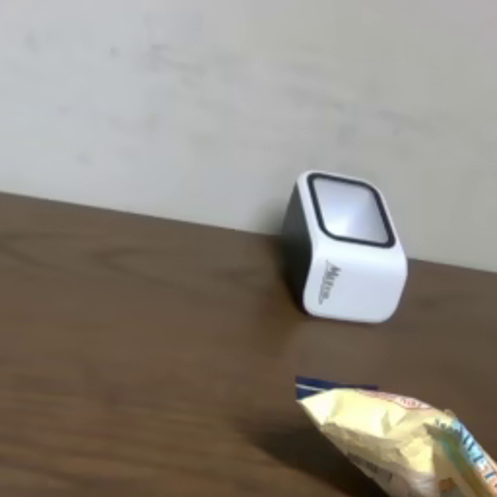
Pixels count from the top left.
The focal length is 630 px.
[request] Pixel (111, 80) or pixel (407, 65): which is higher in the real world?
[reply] pixel (407, 65)
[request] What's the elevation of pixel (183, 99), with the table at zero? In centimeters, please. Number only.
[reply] 11.3
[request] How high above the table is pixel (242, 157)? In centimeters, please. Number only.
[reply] 7.3
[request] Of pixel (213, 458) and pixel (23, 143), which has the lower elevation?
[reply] pixel (213, 458)
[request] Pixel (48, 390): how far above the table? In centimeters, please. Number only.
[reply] 0.0
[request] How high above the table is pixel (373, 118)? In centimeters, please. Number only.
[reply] 13.4
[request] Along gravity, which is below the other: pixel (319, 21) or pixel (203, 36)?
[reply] pixel (203, 36)
